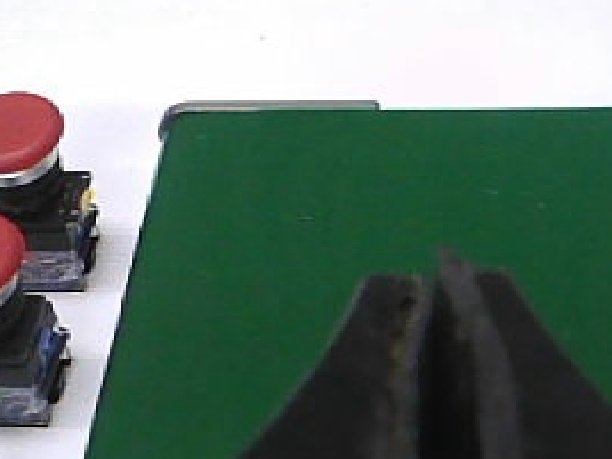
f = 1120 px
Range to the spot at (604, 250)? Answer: That's 35.4 centimetres.
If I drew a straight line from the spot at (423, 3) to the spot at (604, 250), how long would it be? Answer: approx 23.6 centimetres
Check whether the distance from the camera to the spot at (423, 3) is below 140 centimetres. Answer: Yes.
